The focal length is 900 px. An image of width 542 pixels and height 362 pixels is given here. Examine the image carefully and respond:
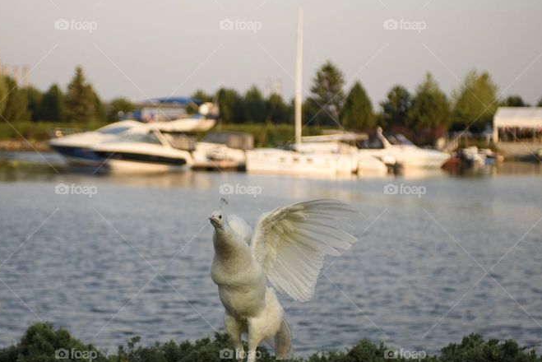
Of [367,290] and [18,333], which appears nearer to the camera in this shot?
[18,333]

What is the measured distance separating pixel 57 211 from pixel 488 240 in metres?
18.0

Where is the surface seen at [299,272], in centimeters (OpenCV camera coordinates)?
(28, 89, 878)

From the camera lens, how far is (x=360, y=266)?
24945 mm

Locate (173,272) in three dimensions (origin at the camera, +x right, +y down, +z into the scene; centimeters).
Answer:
(-251, 235, 2301)

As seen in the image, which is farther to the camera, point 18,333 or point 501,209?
point 501,209

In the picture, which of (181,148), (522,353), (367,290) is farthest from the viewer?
(181,148)

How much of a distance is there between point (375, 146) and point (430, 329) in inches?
2397

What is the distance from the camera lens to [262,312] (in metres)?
8.36

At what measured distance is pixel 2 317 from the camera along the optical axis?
54.3 feet

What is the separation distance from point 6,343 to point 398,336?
6745mm

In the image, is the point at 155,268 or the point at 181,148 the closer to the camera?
the point at 155,268

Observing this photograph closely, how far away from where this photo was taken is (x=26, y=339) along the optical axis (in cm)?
1000

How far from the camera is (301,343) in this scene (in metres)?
15.2

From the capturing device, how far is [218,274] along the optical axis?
803 centimetres

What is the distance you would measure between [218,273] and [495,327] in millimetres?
10610

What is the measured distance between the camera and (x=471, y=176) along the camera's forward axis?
213 feet

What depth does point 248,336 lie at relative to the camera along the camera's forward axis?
8.48 m

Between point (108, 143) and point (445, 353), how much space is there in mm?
58183

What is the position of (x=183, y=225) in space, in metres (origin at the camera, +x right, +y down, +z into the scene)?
(-3.30, 1.70, 34.06)

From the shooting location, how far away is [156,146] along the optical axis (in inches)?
2633

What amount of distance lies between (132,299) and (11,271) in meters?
5.08

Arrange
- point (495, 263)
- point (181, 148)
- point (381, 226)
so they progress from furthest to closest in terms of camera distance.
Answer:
point (181, 148) > point (381, 226) > point (495, 263)
